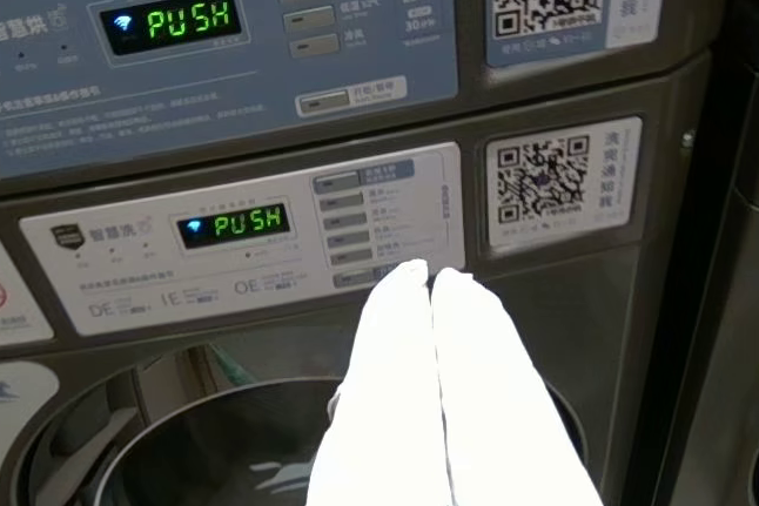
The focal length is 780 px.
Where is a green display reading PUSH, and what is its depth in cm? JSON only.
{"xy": [152, 26], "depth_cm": 40.1}
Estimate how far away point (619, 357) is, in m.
0.655
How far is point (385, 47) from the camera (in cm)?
42.1
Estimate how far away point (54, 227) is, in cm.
48.4
